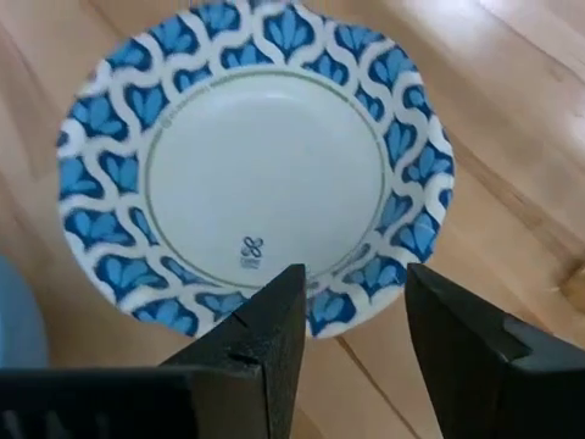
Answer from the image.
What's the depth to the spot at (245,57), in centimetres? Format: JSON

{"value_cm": 23.1}

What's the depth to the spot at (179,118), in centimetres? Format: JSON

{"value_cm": 23.1}

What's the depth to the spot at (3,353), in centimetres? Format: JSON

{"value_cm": 12.9}

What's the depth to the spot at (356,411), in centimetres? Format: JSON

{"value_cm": 18.2}

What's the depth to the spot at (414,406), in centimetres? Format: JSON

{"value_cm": 18.2}

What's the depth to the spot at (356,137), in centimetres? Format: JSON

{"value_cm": 22.4}

